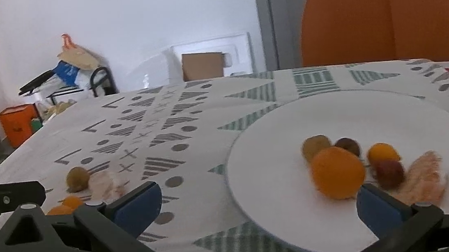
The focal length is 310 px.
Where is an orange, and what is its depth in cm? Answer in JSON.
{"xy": [338, 172], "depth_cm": 21.5}
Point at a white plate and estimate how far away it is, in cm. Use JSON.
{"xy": [268, 174], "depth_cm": 24.6}
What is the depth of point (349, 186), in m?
0.211
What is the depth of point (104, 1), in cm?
162.6
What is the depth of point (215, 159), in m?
0.300
